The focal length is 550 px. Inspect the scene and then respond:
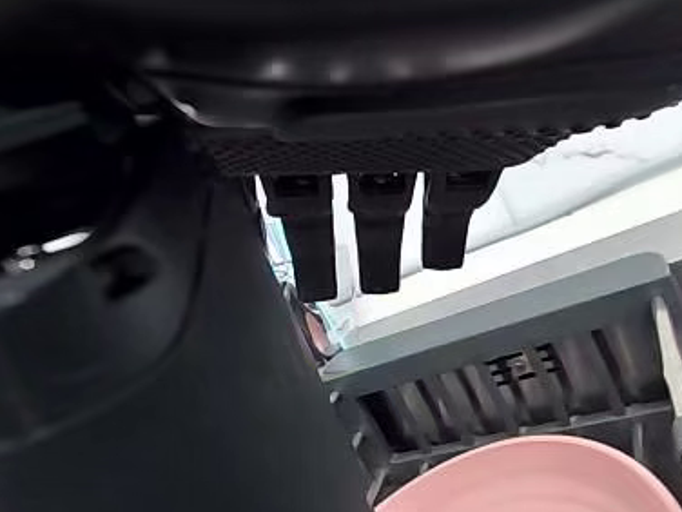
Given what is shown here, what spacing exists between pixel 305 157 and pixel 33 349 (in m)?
0.036

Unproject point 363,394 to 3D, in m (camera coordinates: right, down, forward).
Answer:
(0.016, 0.093, 0.379)

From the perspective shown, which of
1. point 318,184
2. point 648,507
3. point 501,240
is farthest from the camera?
point 501,240

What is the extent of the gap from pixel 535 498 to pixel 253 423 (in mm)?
234

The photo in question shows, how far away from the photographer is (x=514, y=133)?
67 mm

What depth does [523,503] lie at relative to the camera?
0.861 ft

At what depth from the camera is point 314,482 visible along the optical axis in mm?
77

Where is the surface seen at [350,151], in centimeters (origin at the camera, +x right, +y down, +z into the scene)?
(0.1, -1.4, 7.2)

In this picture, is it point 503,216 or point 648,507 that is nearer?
point 648,507

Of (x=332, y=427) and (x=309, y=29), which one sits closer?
(x=309, y=29)

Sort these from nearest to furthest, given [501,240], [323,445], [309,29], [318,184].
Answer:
[309,29]
[323,445]
[318,184]
[501,240]

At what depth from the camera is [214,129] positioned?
0.198ft

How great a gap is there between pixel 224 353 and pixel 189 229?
0.015 m

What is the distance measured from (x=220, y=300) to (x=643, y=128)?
0.469m

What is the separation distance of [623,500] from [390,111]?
0.726 feet

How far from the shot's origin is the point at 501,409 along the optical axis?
0.345 meters

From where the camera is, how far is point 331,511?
3.16 inches

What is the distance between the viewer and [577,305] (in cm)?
29.1

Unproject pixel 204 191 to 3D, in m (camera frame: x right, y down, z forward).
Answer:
(-0.016, -0.008, 0.064)

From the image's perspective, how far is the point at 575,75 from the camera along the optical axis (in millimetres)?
56

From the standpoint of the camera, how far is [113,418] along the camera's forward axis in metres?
0.059

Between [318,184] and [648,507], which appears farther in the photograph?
[648,507]

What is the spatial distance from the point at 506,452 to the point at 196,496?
9.56 inches
